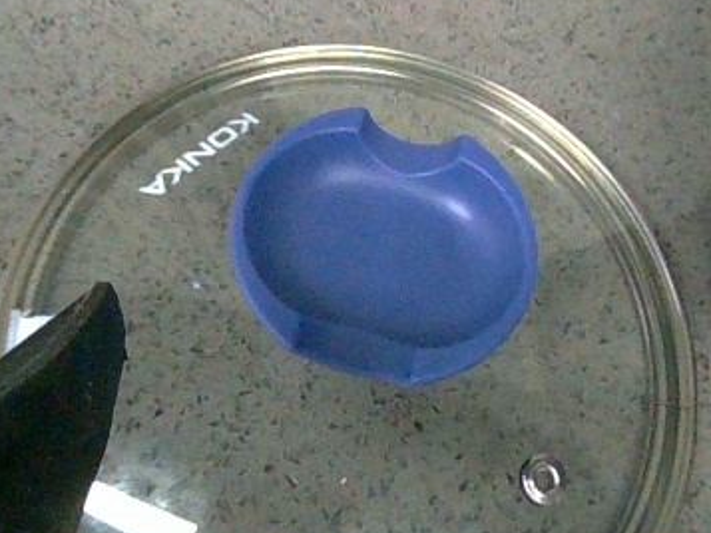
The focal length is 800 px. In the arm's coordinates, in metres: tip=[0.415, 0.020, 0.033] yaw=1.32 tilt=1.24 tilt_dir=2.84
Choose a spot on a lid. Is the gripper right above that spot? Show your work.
Lid: pixel (271, 484)
Spot straight below the gripper: (329, 525)
Error right in the image ≈ -0.013 m
Error up in the image ≈ 0.008 m
Image right, in the arm's axes = (cos(yaw), sin(yaw)) = (cos(1.32), sin(1.32)) = (0.248, 0.969)
Image up, in the arm's axes = (-sin(yaw), cos(yaw)) = (-0.969, 0.248)
Move = error right × image right + error up × image up = -0.013 × (0.248, 0.969) + 0.008 × (-0.969, 0.248) = (-0.011, -0.011) m
Goal = tip + move = (0.415, 0.020) + (-0.011, -0.011) = (0.404, 0.009) m
Distance to move = √((-0.011)² + (-0.011)²) = 0.016 m
Lined up (within 0.02 m)? 0.016 < 0.02, so yes
